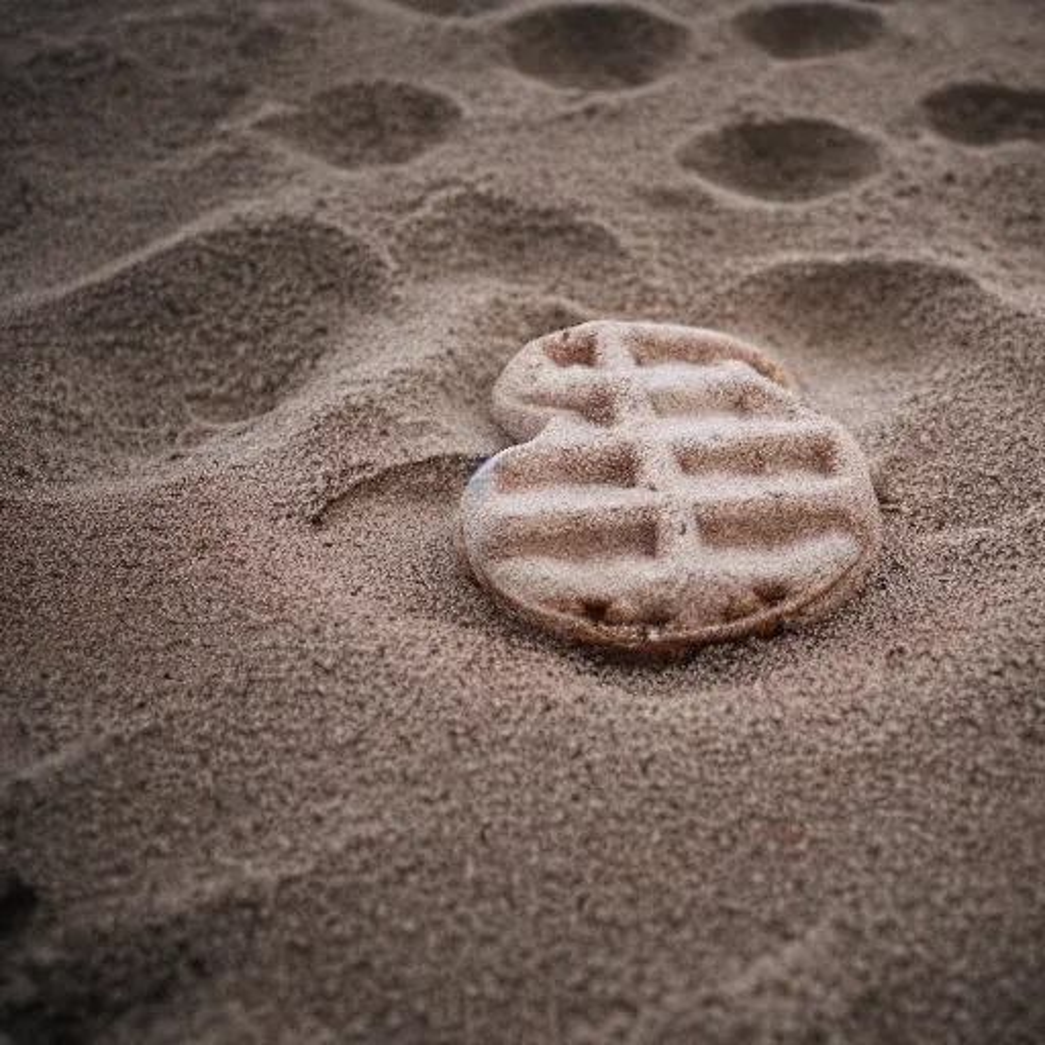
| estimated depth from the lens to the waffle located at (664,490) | 38.1 cm |
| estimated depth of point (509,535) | 37.1 cm |
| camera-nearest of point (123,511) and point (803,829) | point (803,829) |
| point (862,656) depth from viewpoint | 35.9 cm |
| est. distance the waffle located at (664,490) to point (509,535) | 4.2 cm |
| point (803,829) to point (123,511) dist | 18.6 cm |
